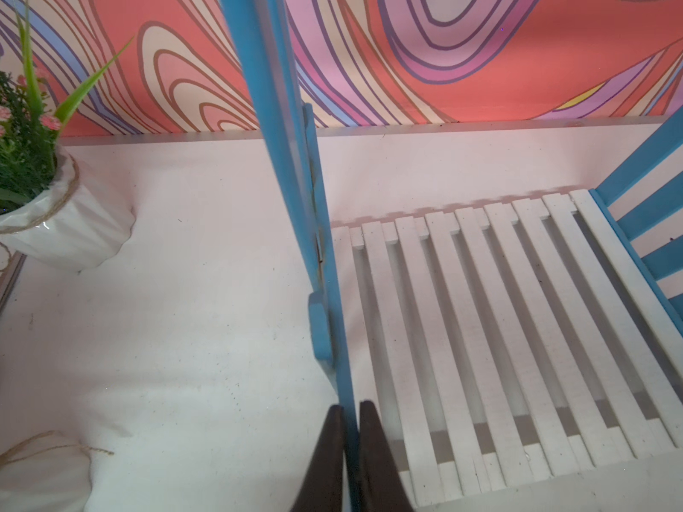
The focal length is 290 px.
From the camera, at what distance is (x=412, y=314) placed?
0.830 ft

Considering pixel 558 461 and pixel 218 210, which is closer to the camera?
pixel 558 461

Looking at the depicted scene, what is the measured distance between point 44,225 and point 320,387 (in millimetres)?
261

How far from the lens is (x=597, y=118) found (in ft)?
1.206

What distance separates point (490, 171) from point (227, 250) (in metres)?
0.306

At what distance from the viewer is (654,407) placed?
0.212 m

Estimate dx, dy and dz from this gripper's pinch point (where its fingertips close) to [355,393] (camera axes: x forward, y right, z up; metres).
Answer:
(0.130, 0.006, -0.050)

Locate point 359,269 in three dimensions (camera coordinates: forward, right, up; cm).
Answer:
(27.3, 1.8, -1.2)

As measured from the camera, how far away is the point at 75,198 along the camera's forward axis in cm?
26.1

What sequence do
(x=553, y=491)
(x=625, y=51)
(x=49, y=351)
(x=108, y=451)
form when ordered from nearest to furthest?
(x=553, y=491), (x=108, y=451), (x=49, y=351), (x=625, y=51)

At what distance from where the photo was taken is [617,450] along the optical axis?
0.198m

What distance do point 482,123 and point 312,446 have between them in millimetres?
399

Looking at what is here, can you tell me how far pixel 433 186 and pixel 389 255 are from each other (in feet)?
0.345

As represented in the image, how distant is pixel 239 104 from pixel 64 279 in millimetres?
261

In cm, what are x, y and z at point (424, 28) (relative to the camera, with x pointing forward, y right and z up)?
(30.4, 8.9, 22.8)

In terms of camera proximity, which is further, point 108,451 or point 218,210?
point 218,210

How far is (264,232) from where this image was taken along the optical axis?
31.1 cm

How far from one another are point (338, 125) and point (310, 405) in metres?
0.322

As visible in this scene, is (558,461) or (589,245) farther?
(589,245)

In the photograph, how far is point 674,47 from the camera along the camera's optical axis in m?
0.308

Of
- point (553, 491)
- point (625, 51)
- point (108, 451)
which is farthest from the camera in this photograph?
point (625, 51)

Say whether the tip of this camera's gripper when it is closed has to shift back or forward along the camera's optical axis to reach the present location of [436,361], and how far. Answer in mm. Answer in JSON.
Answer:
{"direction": "forward", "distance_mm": 137}

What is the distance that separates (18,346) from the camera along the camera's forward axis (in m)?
0.274

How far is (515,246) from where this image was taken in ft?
0.884

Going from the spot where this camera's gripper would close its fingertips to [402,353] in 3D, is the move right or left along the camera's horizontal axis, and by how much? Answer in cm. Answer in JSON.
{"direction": "right", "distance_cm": 4.5}

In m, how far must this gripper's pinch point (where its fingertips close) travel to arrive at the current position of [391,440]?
0.146

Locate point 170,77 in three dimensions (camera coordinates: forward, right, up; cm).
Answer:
(34.6, -19.9, 19.6)
